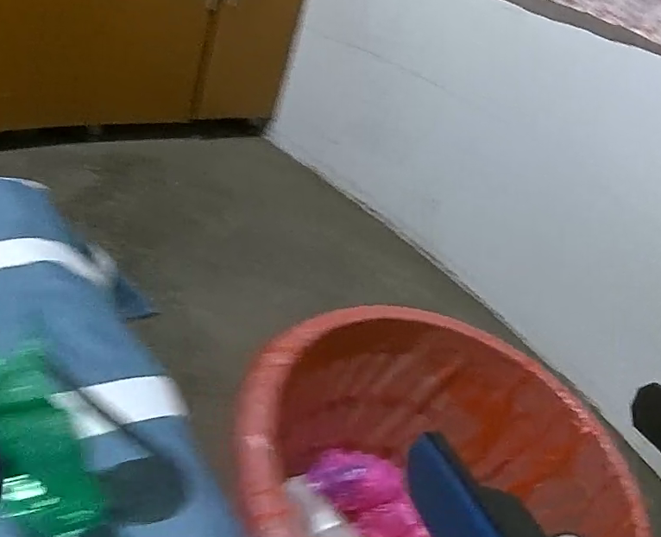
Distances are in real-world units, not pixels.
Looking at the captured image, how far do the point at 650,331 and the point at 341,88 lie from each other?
4.003 ft

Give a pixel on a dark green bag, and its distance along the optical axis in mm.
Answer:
(15, 434), 136 mm

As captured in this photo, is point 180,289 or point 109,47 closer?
point 180,289

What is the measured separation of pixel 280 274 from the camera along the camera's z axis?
1285mm

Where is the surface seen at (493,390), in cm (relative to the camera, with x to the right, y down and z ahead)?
(12.8, 9.0, 39.0)

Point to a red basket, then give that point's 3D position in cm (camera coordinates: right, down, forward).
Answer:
(538, 391), at (16.0, 8.8, 37.3)

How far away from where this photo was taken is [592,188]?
3.983ft

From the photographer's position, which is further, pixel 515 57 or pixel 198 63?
pixel 198 63

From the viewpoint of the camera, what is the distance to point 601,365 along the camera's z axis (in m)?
1.256

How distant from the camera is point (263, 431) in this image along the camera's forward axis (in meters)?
0.232

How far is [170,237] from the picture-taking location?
1259 millimetres

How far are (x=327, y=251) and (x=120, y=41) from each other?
2.890 ft

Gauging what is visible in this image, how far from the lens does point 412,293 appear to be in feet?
4.663

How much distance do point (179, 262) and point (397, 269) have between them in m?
0.629

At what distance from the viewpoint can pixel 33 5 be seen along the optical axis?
1.158 m

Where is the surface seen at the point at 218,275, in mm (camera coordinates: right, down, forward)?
(-254, 16, 1195)

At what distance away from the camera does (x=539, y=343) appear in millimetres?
1389

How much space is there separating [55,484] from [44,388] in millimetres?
32

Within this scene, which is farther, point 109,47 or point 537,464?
point 109,47
